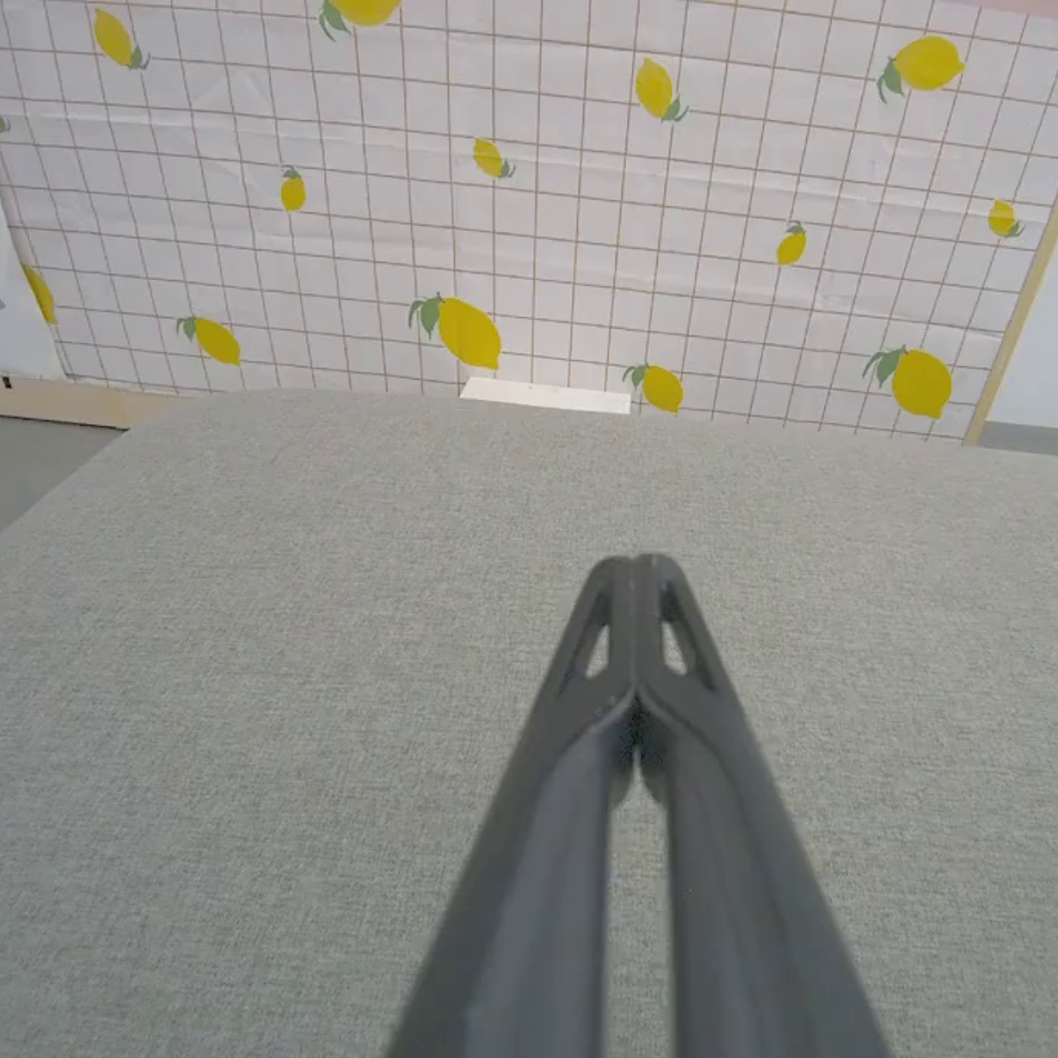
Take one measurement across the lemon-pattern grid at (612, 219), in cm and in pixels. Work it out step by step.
Real size ~ 127.5 cm
Endpoints: (8, 219), (1048, 219)
Size in the image = 1048 - 8 = 1040 px
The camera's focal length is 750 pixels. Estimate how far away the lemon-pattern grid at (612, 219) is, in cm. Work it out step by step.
Distance from the camera = focal length * real size / size in the image = 750 * 127.5 / 1040 = 91.9 cm
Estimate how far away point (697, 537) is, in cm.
36.3
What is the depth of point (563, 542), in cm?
35.3
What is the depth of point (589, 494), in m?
0.391
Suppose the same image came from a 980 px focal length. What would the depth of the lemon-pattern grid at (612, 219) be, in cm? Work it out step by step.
Distance from the camera = focal length * real size / size in the image = 980 * 127.5 / 1040 = 120.1 cm
